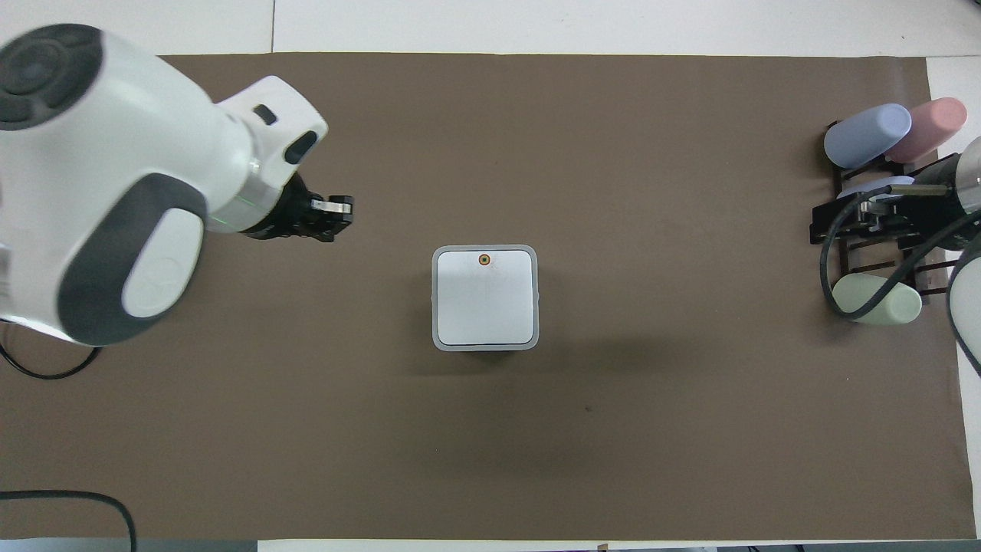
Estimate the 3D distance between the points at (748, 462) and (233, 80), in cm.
104.9
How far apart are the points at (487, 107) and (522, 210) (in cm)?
18.6
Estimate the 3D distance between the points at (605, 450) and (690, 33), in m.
0.72
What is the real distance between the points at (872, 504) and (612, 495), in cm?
40.2
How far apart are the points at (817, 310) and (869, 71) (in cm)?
41.8
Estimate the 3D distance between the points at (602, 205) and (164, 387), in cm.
76.9
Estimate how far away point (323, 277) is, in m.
0.86
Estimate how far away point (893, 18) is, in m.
0.91
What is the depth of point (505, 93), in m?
0.89
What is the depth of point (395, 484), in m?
0.82
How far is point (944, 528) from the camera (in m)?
0.81
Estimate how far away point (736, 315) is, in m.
0.85
